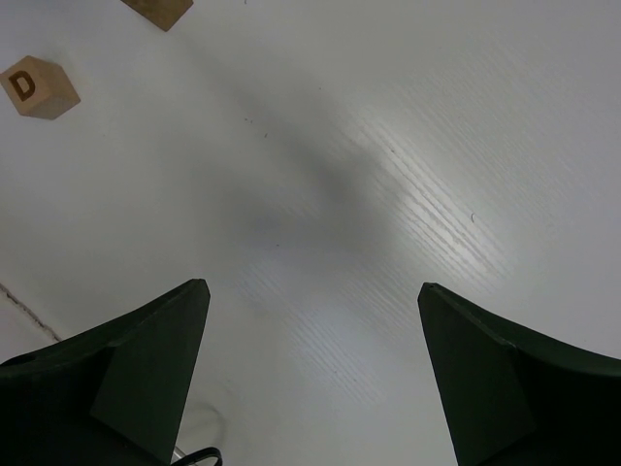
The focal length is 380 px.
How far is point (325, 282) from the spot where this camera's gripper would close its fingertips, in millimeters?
144

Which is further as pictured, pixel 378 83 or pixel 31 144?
pixel 31 144

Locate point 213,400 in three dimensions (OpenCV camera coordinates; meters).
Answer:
(-0.088, 0.137, 0.321)

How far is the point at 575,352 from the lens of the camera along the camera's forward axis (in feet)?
0.266

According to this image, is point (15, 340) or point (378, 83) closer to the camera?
point (378, 83)

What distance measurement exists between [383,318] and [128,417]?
22.5cm

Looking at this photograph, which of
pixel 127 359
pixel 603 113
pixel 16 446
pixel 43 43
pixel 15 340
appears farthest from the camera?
pixel 15 340

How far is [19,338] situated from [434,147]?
0.374 metres

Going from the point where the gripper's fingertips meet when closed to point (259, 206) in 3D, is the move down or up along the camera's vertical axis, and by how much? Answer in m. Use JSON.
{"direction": "up", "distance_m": 0.045}

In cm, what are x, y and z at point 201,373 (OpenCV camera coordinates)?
(-9.7, 11.3, 31.7)

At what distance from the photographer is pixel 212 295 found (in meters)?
0.304

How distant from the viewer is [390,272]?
0.934 feet

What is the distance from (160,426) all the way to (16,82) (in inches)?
10.91

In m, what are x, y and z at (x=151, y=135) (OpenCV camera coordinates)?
(-0.125, -0.077, 0.286)

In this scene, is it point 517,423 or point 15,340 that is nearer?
point 517,423

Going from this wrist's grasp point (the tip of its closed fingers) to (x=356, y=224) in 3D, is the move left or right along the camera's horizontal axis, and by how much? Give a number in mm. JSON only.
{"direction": "right", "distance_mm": 31}

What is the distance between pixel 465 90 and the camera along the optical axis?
257 mm

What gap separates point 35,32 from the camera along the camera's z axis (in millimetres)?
281

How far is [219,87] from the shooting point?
10.79 inches

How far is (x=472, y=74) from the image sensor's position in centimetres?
25.5

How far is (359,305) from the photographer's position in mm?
292

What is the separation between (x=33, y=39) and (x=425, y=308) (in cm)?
33.7

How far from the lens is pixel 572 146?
255 millimetres

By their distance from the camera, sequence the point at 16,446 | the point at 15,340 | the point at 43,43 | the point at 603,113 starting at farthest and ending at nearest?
the point at 15,340 → the point at 43,43 → the point at 603,113 → the point at 16,446

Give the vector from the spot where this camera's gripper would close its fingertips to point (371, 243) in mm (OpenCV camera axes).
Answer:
(42, -18, 133)

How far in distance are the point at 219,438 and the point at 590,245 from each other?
0.329 meters

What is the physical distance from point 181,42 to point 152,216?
5.11 inches
